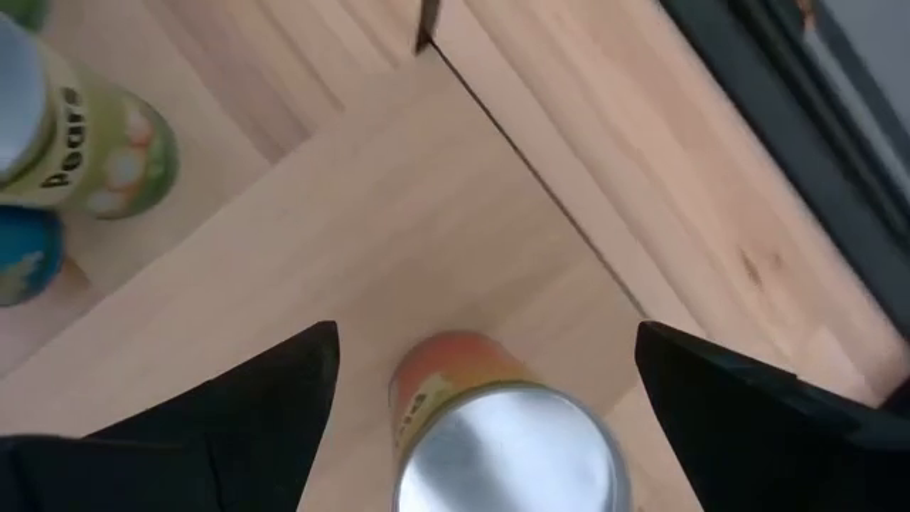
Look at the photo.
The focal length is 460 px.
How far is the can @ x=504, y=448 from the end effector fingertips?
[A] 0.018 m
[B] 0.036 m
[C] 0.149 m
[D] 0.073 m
B

